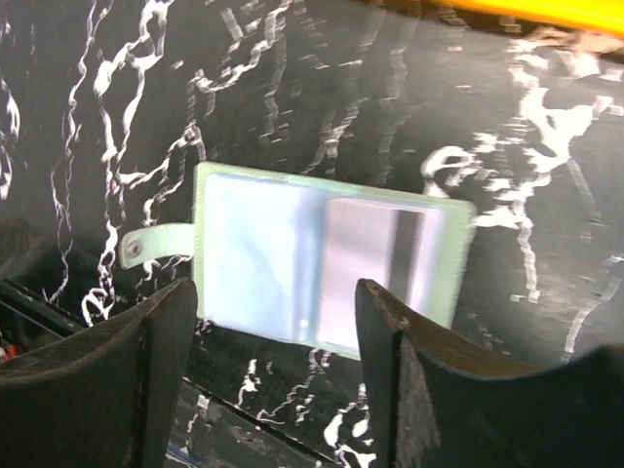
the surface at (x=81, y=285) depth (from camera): 31 centimetres
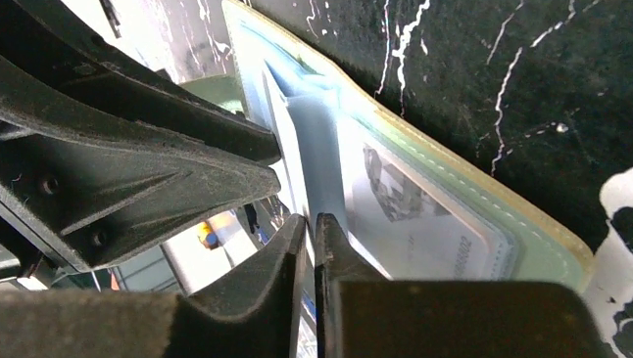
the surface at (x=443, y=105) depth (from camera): 9 centimetres
